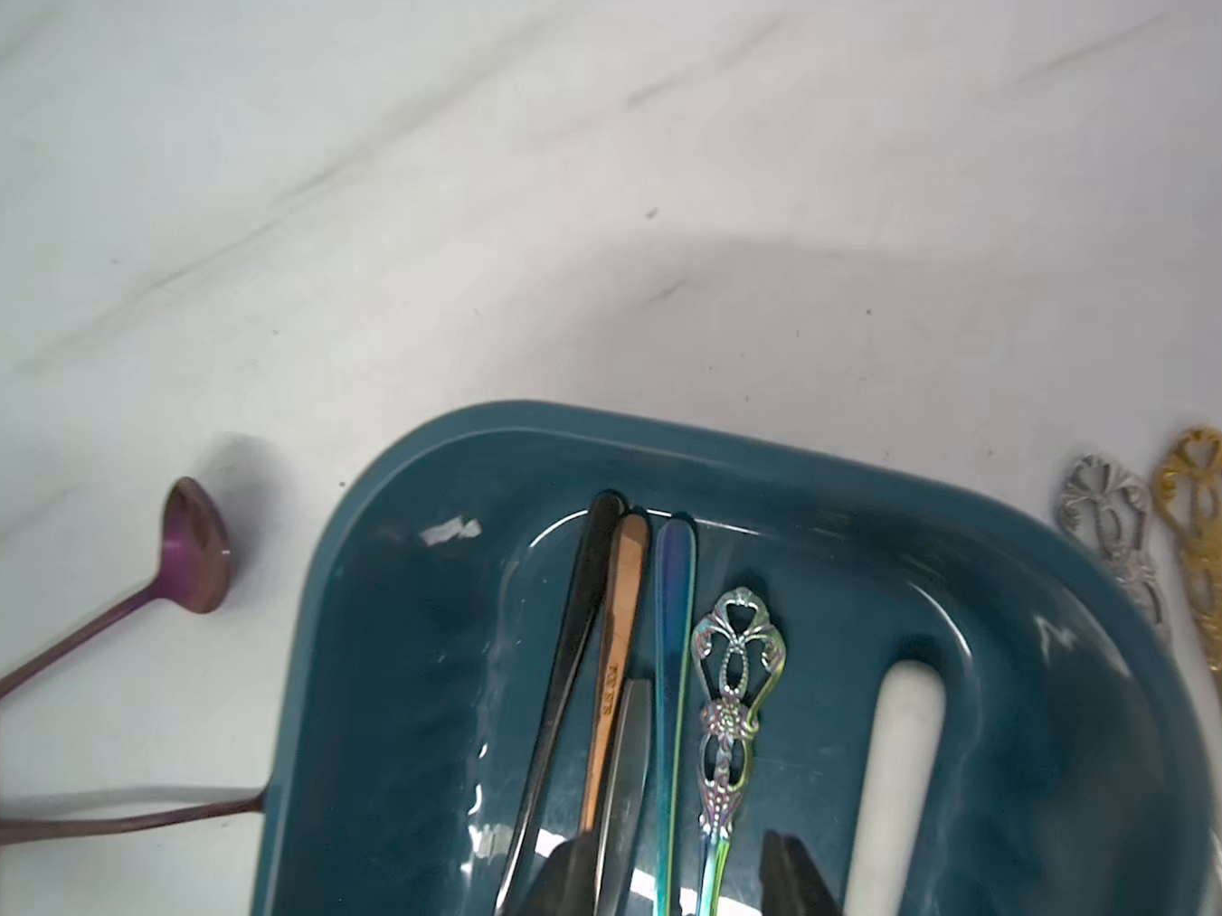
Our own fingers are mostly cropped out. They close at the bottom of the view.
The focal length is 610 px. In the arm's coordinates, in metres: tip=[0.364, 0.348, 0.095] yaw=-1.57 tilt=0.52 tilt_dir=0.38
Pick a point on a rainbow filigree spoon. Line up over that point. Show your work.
Rainbow filigree spoon: at (733, 697)
Going straight down, the gripper lands at: (735, 731)
Error right in the picture ≈ -0.001 m
Error up in the picture ≈ 0.009 m
Picture right, in the arm's axes = (cos(yaw), sin(yaw)) = (cos(-1.57), sin(-1.57)) = (0.001, -1.000)
Picture up, in the arm's axes = (-sin(yaw), cos(yaw)) = (1.000, 0.001)
Move = error right × picture right + error up × picture up = -0.001 × (0.001, -1.000) + 0.009 × (1.000, 0.001) = (0.009, 0.001) m
Target = tip + move = (0.364, 0.348) + (0.009, 0.001) = (0.373, 0.349) m
Length of the move = √(0.009² + 0.001²) = 0.009 m
Already lined up (within 0.02 m)? 0.009 < 0.02, so yes
